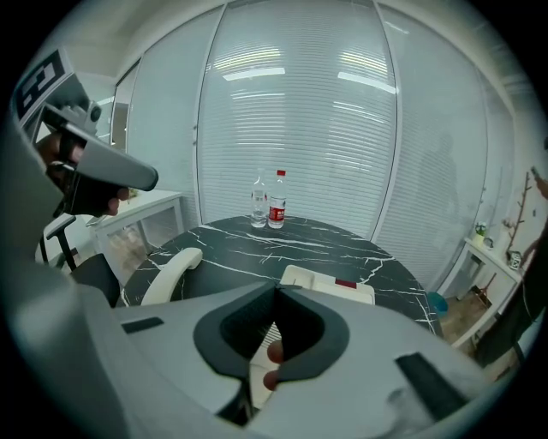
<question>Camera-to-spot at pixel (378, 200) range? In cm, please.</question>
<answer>56.2</answer>
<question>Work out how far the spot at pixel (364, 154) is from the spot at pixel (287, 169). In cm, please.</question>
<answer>38.7</answer>
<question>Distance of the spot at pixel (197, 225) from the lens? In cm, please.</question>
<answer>86.9</answer>
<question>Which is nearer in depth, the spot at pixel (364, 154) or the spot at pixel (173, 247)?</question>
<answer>spot at pixel (173, 247)</answer>
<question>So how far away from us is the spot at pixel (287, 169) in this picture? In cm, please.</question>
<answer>62.3</answer>
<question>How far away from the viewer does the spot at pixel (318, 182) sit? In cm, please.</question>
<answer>61.0</answer>
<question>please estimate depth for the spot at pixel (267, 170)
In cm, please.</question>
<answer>64.6</answer>
